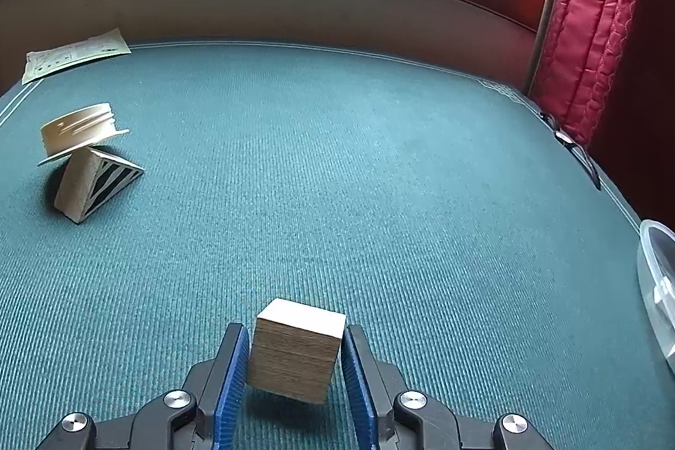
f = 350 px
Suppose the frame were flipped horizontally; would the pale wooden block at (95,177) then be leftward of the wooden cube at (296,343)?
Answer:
No.
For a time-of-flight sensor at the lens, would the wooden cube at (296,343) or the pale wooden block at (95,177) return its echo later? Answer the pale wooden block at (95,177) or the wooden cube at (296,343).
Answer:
The pale wooden block.
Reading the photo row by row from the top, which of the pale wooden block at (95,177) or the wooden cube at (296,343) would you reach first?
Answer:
The pale wooden block.
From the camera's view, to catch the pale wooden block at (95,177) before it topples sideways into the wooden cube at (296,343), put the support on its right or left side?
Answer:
Right.
